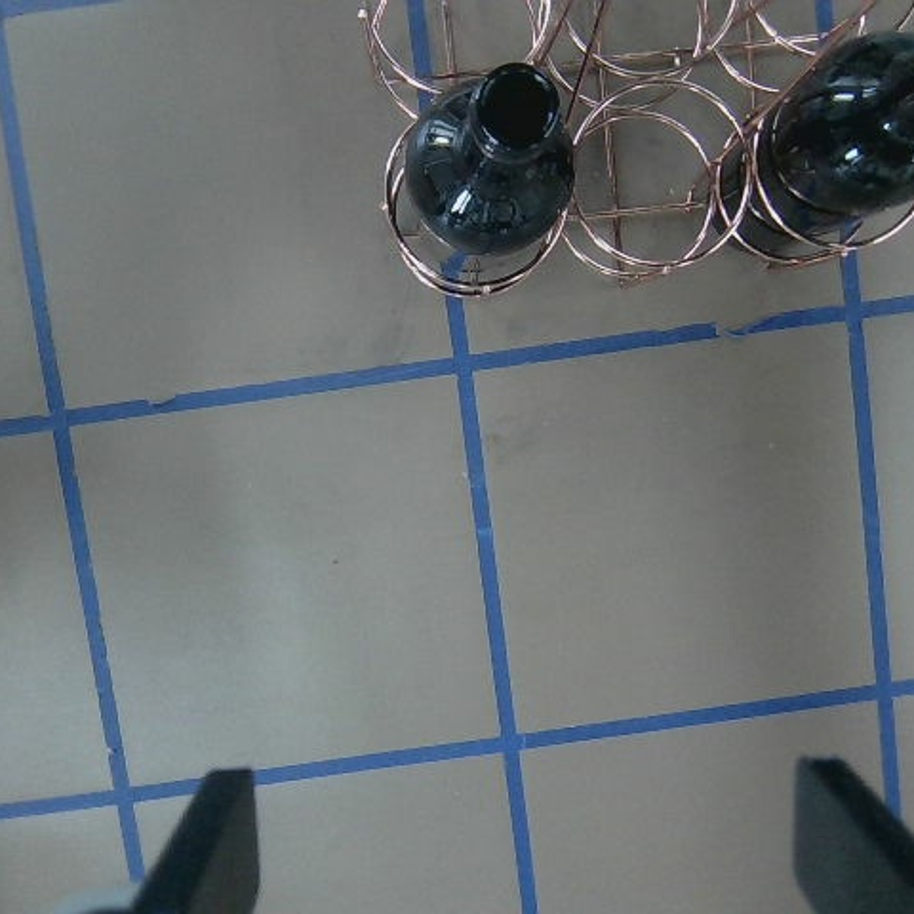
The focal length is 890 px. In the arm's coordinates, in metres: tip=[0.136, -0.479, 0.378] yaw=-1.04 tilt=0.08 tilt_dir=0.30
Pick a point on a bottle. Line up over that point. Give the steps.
Bottle: at (507, 113)
Spot straight below the gripper: (465, 528)
Gap right in the image ≈ 0.011 m
Gap up in the image ≈ 0.158 m
Image right, in the arm's axes = (cos(yaw), sin(yaw)) = (cos(-1.04), sin(-1.04)) = (0.506, -0.862)
Image up, in the arm's axes = (-sin(yaw), cos(yaw)) = (0.862, 0.506)
Move = gap right * image right + gap up * image up = 0.011 * (0.506, -0.862) + 0.158 * (0.862, 0.506) = (0.142, 0.070) m
New position = tip + move = (0.136, -0.479) + (0.142, 0.070) = (0.278, -0.409) m
Distance to move = sqrt(0.142^2 + 0.070^2) = 0.158 m
Lined up before the move (within 0.02 m)? 0.158 >= 0.02, so no
